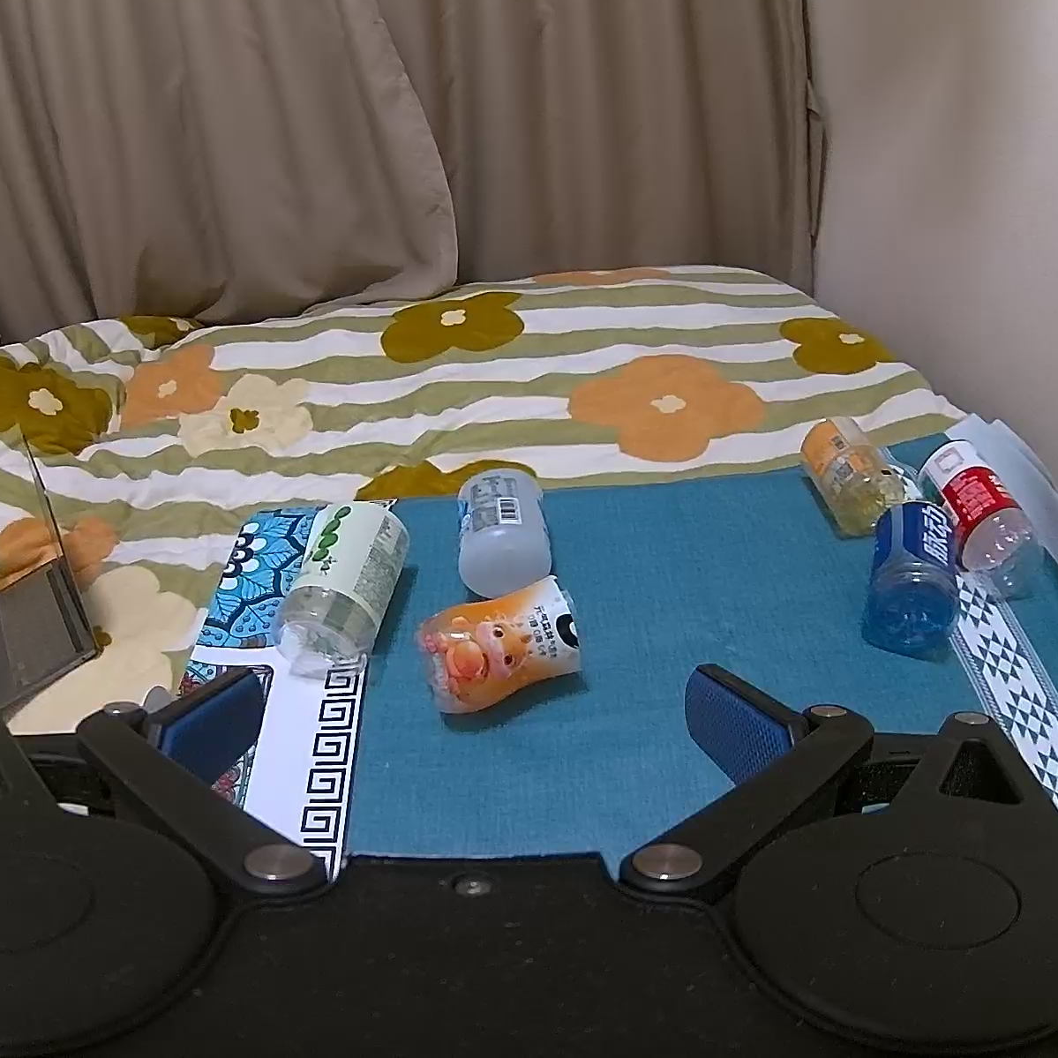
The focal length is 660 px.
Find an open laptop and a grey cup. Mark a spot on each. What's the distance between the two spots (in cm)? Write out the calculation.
Open laptop: pixel (33, 617), depth: about 74.3 cm
Grey cup: pixel (500, 533), depth: about 41.3 cm
Gap across the image: about 62.6 cm
Depth gap = 74.3 - 41.3 = 33.0 cm
Distance = sqrt(gap across the image^2 + depth gap^2) = sqrt(62.6^2 + 33.0^2) = 70.8 cm
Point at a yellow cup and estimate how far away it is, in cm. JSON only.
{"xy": [853, 476], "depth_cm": 42.2}
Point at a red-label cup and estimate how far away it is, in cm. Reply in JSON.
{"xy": [979, 508], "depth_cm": 37.3}
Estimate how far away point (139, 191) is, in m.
1.257
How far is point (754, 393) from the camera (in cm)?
94.2
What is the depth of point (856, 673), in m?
0.355
